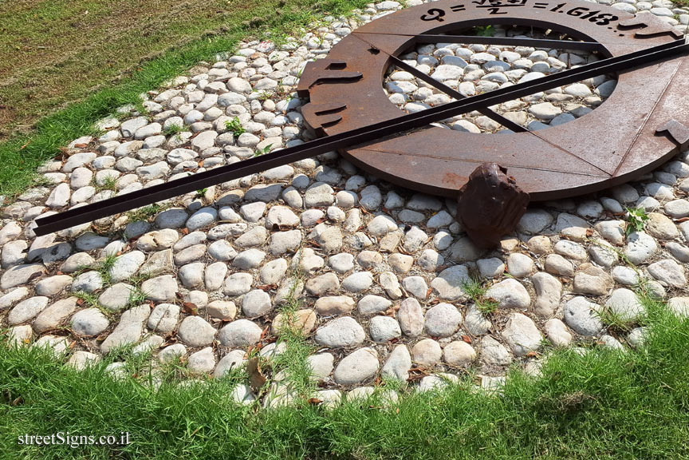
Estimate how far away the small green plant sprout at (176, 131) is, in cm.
402.0
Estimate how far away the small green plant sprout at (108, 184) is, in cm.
352.7
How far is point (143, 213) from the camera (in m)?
3.254
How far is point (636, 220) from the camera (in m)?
2.904
